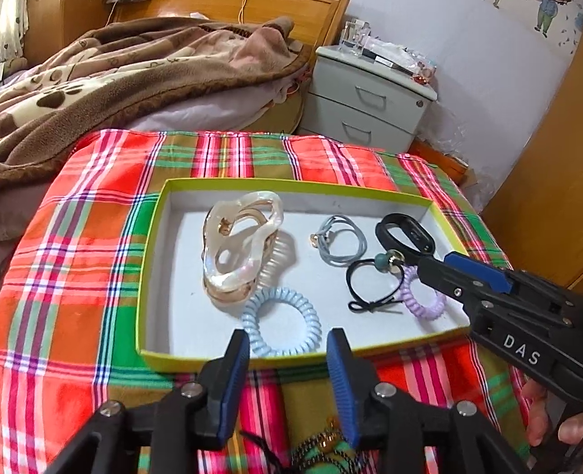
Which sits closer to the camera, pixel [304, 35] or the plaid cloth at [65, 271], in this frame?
the plaid cloth at [65, 271]
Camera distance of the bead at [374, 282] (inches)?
around 9.0 inches
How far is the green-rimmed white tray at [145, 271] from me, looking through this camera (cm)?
around 15.7 centimetres
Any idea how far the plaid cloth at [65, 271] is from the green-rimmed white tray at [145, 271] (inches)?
around 3.5 inches
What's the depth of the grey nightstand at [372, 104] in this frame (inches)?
around 31.8 inches
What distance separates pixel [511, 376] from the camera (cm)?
around 19.0 centimetres
